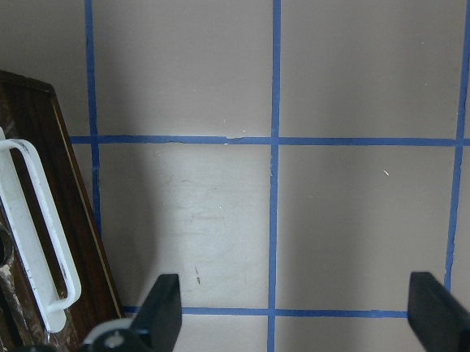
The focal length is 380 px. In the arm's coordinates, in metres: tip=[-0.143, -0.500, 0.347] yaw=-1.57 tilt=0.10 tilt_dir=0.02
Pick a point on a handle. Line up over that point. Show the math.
Handle: pixel (51, 306)
Where the gripper would land: (281, 191)
Error right in the image: about -0.213 m
Error up in the image: about -0.085 m
Image right, in the arm's axes = (cos(yaw), sin(yaw)) = (cos(-1.57), sin(-1.57)) = (0.001, -1.000)
Image up, in the arm's axes = (-sin(yaw), cos(yaw)) = (1.000, 0.001)
Move = error right * image right + error up * image up = -0.213 * (0.001, -1.000) + (-0.085) * (1.000, 0.001) = (-0.085, 0.213) m
Target = tip + move = (-0.143, -0.500) + (-0.085, 0.213) = (-0.228, -0.287) m
Length of the move = sqrt((-0.085)^2 + 0.213^2) = 0.229 m
Lined up already (within 0.02 m)? 0.229 >= 0.02, so no
